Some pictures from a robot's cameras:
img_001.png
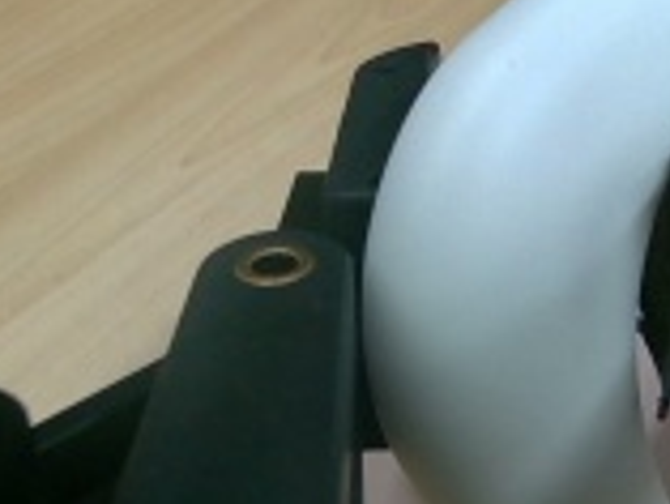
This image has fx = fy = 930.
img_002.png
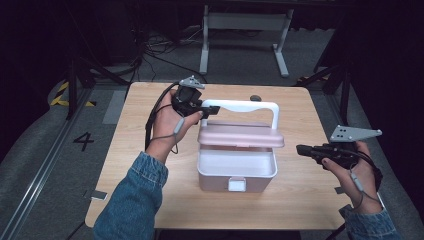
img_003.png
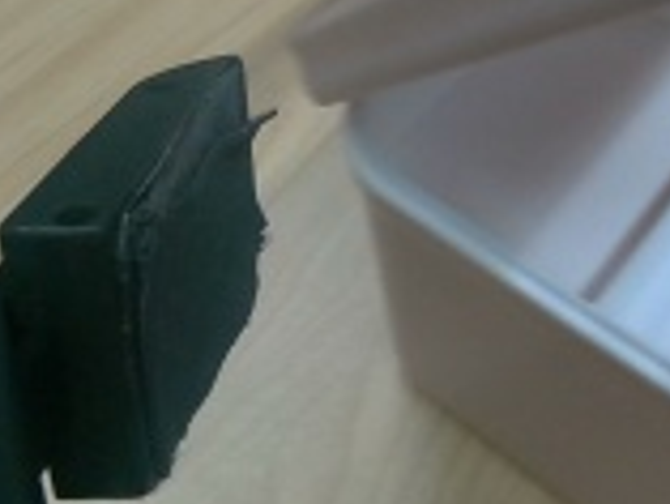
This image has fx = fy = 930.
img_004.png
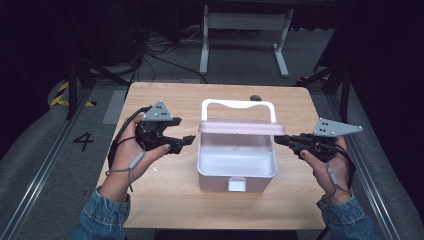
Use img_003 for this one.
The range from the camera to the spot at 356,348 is 33.0 cm.
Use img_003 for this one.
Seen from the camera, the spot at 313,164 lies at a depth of 37.0 cm.
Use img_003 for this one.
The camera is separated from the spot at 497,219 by 22.6 cm.
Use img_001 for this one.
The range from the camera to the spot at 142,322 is 33.5 cm.
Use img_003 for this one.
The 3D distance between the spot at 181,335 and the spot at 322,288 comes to 25.5 cm.
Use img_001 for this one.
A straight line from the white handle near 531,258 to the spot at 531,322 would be 0.6 cm long.
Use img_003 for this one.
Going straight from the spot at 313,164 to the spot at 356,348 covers 8.0 cm.
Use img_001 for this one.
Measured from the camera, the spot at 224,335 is 7.2 cm away.
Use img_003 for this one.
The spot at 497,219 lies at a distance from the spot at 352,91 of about 6.4 cm.
